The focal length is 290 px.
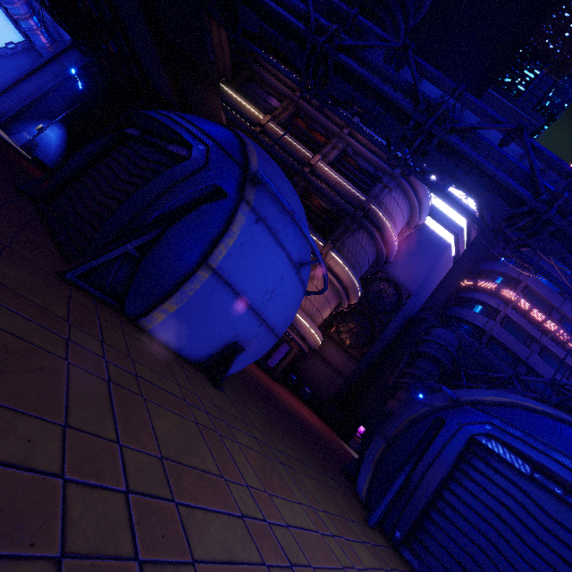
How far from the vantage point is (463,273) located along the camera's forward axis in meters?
37.1

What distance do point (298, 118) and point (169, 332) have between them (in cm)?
2299

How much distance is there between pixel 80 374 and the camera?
8.73ft

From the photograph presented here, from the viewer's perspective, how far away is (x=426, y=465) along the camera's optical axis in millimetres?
6664

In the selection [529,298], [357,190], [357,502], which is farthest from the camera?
[529,298]

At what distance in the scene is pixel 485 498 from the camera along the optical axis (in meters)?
6.18

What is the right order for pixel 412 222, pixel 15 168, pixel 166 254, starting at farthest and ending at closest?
pixel 412 222, pixel 15 168, pixel 166 254

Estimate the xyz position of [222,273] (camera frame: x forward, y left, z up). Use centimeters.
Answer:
(557, 124, 25)

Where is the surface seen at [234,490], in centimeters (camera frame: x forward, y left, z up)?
(304, 55, -217)

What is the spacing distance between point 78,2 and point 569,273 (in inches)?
1982

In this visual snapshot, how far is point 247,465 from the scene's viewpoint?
386cm

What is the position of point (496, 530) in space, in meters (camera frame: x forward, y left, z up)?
(5.90, -4.34, -5.04)

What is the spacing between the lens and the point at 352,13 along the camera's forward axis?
10.8 meters

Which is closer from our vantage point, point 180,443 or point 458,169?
point 180,443

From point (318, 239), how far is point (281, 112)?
11.5 meters

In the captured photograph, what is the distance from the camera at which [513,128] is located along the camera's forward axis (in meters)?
9.94

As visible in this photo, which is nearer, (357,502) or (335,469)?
(357,502)

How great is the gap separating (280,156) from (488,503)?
71.1 feet

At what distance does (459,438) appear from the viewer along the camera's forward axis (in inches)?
265

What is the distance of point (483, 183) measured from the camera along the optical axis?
10977 millimetres

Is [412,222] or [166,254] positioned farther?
[412,222]

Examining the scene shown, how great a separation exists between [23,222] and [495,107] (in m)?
98.3

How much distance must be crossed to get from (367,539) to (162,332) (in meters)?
5.43
